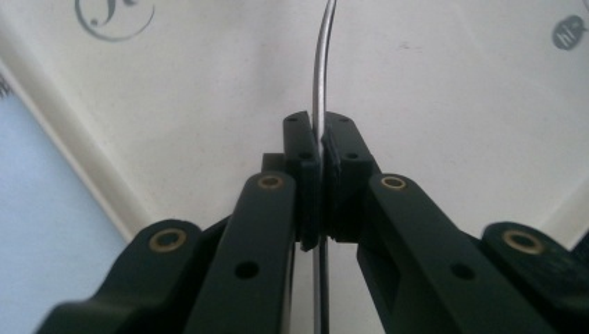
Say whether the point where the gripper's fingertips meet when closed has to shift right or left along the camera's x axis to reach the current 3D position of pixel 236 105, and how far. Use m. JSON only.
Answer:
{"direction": "left", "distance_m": 0.030}

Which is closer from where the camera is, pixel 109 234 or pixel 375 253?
pixel 375 253

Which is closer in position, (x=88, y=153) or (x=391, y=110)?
(x=88, y=153)

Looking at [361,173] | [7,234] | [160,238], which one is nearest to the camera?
[160,238]

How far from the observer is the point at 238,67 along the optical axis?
13.2 centimetres

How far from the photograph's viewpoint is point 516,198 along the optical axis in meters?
0.16

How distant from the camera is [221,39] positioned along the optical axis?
0.13 meters

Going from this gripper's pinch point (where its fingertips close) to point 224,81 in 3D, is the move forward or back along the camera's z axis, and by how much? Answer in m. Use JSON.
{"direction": "forward", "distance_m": 0.022}

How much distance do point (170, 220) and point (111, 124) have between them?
0.229 feet

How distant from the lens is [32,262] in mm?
108

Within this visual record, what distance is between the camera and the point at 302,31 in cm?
14.1

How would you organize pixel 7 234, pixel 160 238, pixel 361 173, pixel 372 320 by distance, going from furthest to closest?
1. pixel 372 320
2. pixel 7 234
3. pixel 361 173
4. pixel 160 238

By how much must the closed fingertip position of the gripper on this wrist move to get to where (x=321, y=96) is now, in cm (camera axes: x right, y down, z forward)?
(0.5, -2.1, 0.0)

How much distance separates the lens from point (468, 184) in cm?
15.6

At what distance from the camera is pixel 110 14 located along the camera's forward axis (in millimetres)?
121

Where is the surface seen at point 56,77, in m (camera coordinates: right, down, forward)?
(-0.090, -0.034, 0.113)

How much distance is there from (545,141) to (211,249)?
0.646 feet

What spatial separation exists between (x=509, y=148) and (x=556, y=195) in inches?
1.63

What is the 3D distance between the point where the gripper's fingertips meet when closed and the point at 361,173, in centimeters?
2.8

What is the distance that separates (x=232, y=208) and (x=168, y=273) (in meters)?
0.07

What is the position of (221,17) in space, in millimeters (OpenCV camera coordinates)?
(-32, -66, 132)

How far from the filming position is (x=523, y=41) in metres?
0.18

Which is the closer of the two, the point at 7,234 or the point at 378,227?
the point at 378,227

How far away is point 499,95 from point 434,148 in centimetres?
5.5

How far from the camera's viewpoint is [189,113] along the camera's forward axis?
12.5cm

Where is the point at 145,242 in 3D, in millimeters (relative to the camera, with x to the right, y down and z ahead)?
(-31, 16, 63)

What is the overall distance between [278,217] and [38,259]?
0.331 ft
